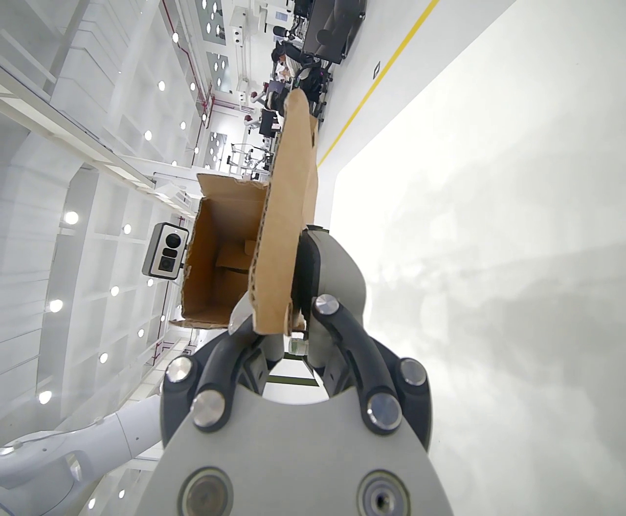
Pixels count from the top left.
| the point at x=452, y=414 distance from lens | 21.8 cm |
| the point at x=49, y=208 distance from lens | 353.4 cm |
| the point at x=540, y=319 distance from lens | 15.9 cm |
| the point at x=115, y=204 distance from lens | 463.3 cm |
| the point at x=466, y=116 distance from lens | 26.3 cm |
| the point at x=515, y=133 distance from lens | 20.1 cm |
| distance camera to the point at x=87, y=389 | 396.7 cm |
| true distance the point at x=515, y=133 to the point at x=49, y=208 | 552.2 cm |
